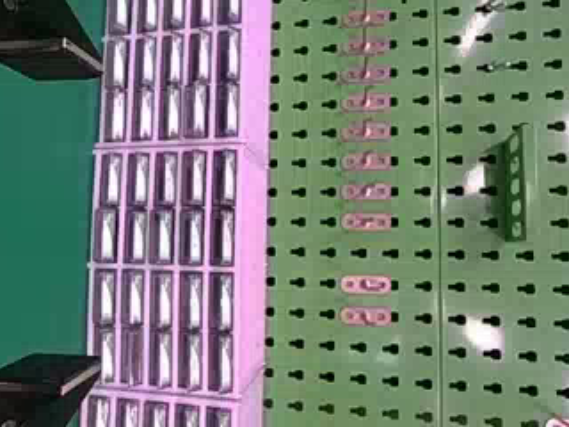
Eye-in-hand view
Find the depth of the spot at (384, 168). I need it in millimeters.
It's 624 mm away.
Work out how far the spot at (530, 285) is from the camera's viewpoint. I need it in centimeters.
It's roughly 57.4 cm from the lens.
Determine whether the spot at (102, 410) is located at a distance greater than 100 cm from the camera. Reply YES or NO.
NO.
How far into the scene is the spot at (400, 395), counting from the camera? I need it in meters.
Close to 0.588 m.
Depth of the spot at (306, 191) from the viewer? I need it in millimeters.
Around 647 mm.
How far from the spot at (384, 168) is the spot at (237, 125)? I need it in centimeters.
Approximately 25.5 cm.
